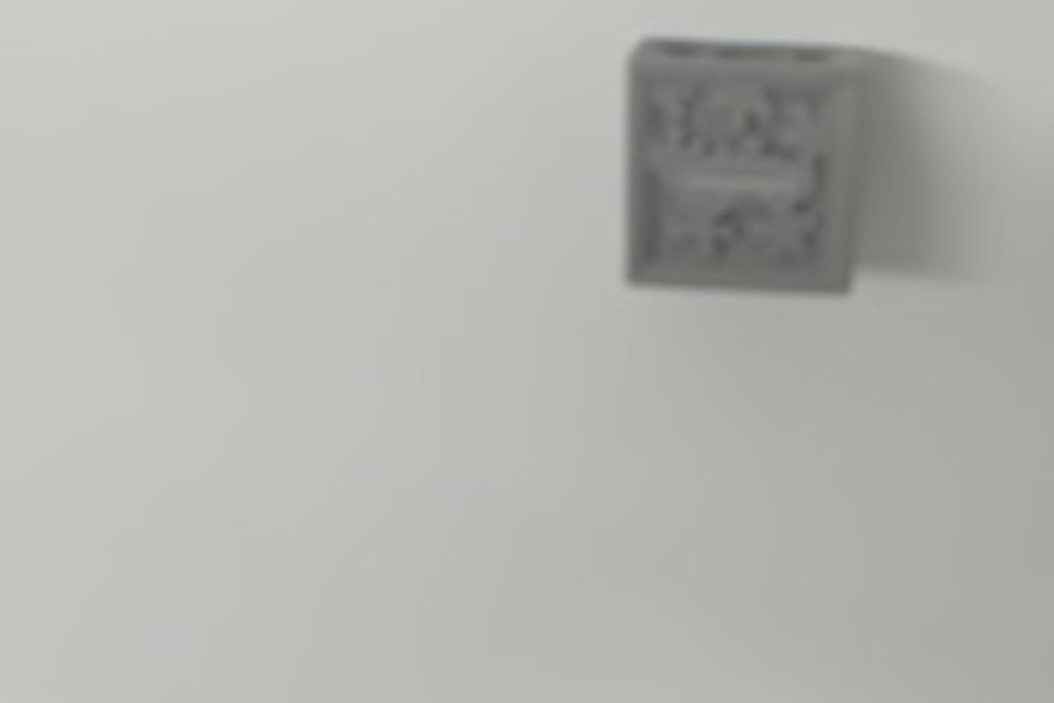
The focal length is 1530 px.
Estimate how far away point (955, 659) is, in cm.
44.3
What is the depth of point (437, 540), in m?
0.435
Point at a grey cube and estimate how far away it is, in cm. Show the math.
Position in the image: (746, 134)
Opposite edges: (630, 160), (857, 170)
Size in the image = √((857 − 630)² + (170 − 160)²) = 227 px
Real size ≈ 5.3 cm
Distance = focal length × real size ÷ size in the image = 1530 × 5.3 ÷ 227 = 35.7 cm
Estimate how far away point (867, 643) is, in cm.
44.2
